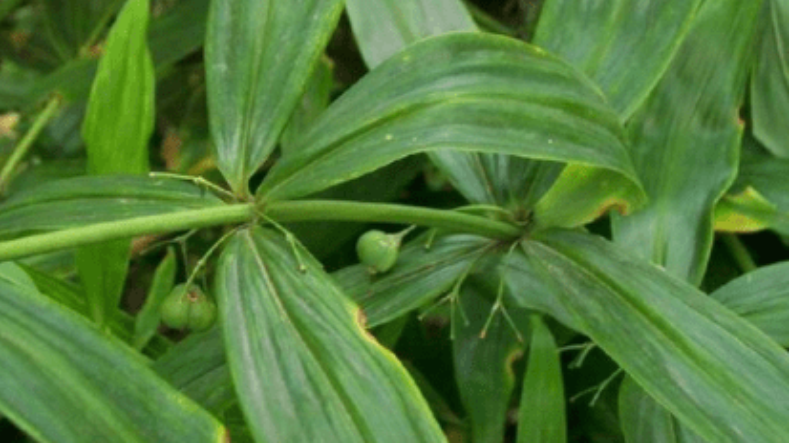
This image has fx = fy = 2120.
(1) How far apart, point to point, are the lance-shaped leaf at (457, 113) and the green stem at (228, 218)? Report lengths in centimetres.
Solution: 4.0 cm
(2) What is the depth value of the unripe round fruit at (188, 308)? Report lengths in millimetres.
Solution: 350 mm
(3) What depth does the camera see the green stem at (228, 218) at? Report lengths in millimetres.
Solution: 335 mm
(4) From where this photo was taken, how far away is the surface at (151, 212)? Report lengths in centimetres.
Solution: 33.5 cm
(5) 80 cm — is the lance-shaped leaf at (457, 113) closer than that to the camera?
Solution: yes
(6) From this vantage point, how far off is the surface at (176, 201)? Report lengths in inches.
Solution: 13.3 in
